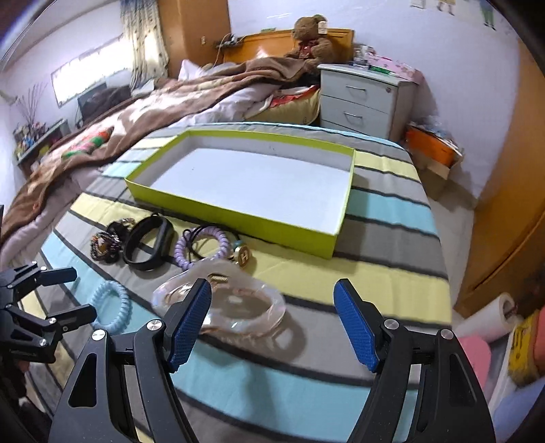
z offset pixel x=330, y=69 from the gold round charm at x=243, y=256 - 22 inches
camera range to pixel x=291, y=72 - 36 inches
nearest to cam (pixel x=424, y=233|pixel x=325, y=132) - pixel x=424, y=233
